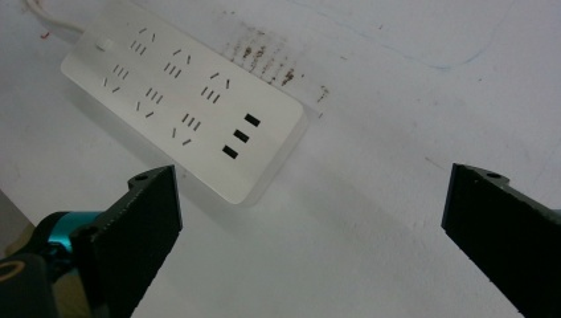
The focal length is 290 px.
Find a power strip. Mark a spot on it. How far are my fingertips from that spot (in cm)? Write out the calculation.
Where the fingertips would meet: at (302, 175), depth ≈ 11.2 cm
Power strip: at (217, 118), depth ≈ 21.3 cm
Forward = object depth − fingertip depth = 21.3 − 11.2 = 10.1 cm
Right of the fingertips ≈ -5.5 cm
Down from the fingertips ≈ -3.6 cm
Total distance = √(forward² + right² + down²) = √(10.1² + (-5.5)² + (-3.6)²) = 12.1 cm
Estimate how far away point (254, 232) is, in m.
0.220
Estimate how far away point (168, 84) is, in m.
0.228
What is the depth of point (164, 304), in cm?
22.4
